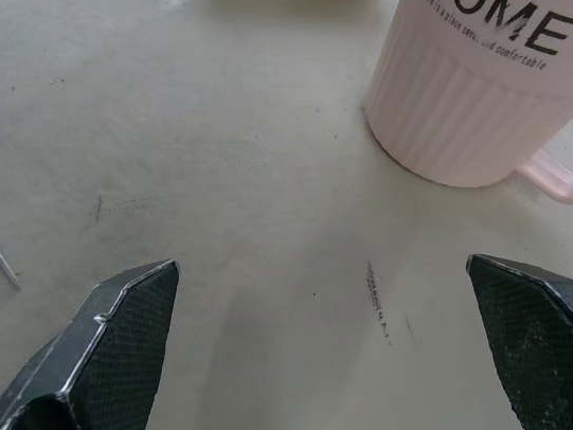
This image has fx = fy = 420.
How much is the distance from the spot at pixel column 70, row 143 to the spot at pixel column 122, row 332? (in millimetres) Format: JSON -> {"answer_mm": 100}
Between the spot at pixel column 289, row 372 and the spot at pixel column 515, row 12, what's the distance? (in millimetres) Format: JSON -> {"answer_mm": 114}
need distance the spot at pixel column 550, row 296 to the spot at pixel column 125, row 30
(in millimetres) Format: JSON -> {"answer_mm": 183}
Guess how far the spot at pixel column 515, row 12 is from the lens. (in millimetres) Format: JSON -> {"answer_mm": 111}
